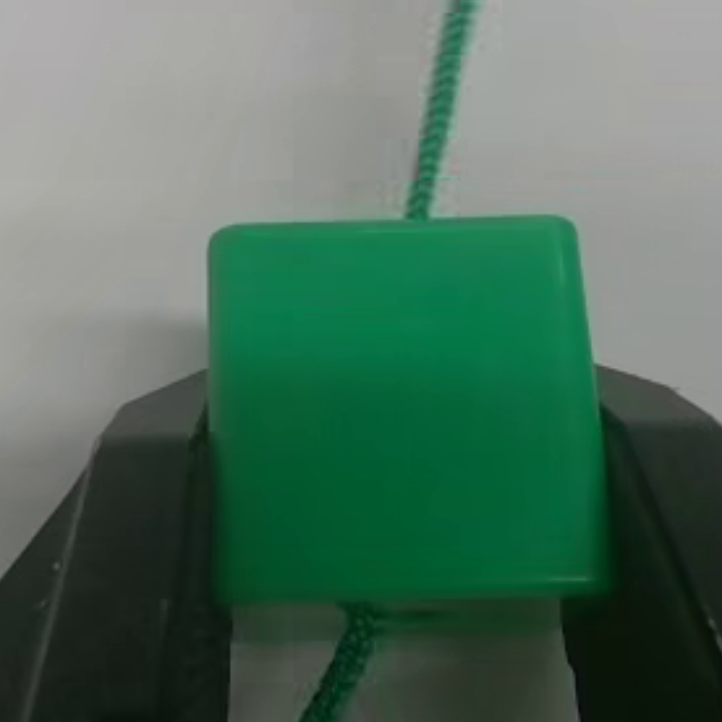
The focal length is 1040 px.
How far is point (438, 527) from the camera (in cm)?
7.2
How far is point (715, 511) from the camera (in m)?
0.067
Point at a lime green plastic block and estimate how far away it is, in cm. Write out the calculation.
Location: (406, 417)
Endpoints: (210, 418), (597, 406)
Size in pixels = sqrt((597 - 210)**2 + (418 - 406)**2) = 387 px
True size ~ 2.8 cm
Depth = focal length * true size / size in pixels = 1040 * 2.8 / 387 = 7.5 cm
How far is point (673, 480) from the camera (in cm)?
7.0
